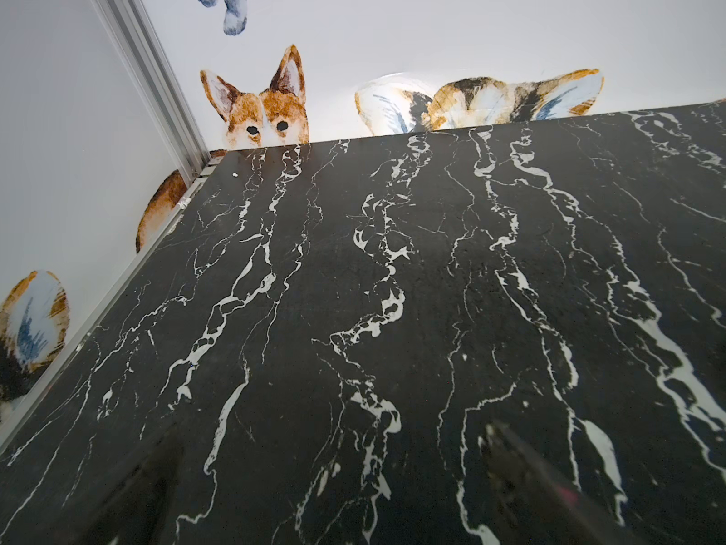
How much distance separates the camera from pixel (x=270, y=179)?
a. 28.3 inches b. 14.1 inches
b
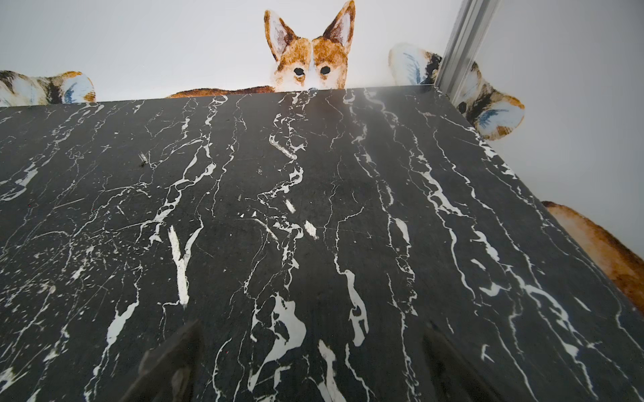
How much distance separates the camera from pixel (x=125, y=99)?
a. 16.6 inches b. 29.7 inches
a
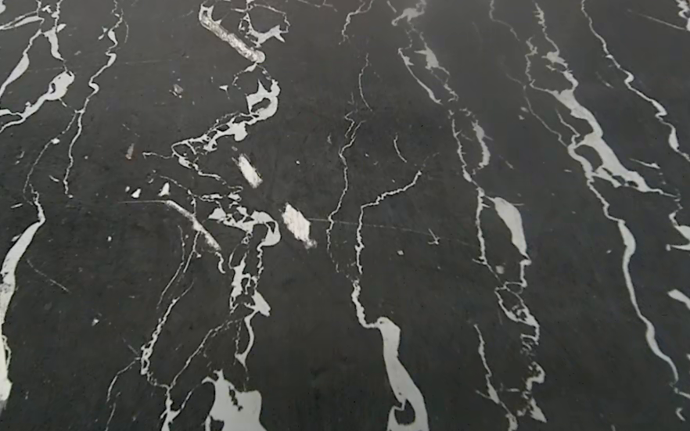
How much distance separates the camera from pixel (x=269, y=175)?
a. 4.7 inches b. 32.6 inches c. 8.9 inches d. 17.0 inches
c
